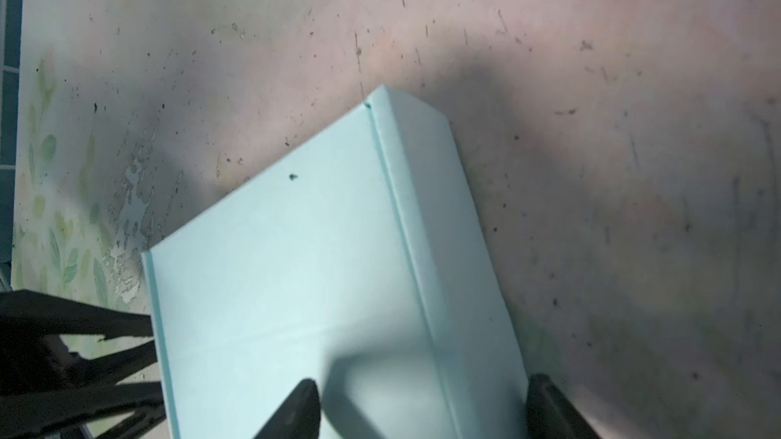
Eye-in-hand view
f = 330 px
[request] With respect to the gripper, is the box at <304, 295> located on the left or on the right? Return JSON.
[reply] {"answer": "left"}
[request] Suppose you drive the end effector forward by 3.6 cm. Would you still come up short of the box at <304, 295>? Return JSON.
[reply] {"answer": false}
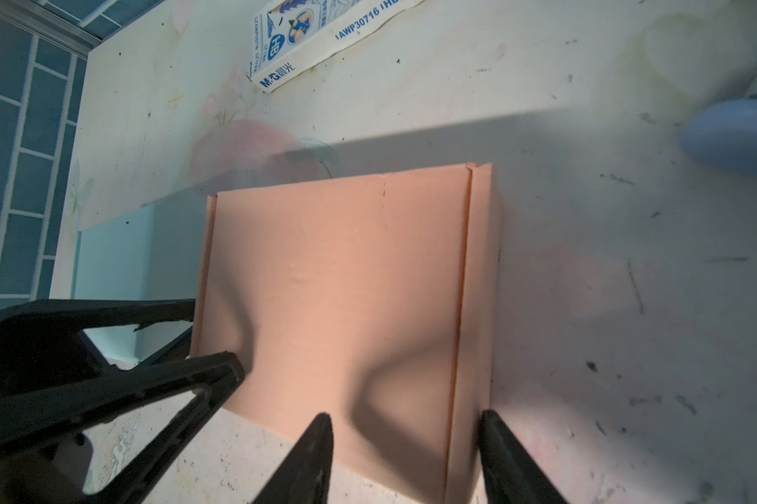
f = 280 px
[request] With respect to the gripper, is the box at <340, 285> located on the left or on the right? Return JSON.
[reply] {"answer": "left"}
[request] Suppose you drive the end effector forward by 20 cm. Would you still come up short of the pale blue flat sheet at <121, 261>? Return JSON.
[reply] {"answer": false}
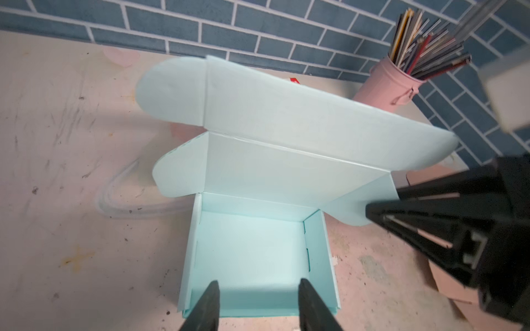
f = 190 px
[request] Suppose you drive the end effector forward by 6 cm. Would you still come up short of the paper box at <252, 258>? Return JSON.
[reply] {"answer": true}
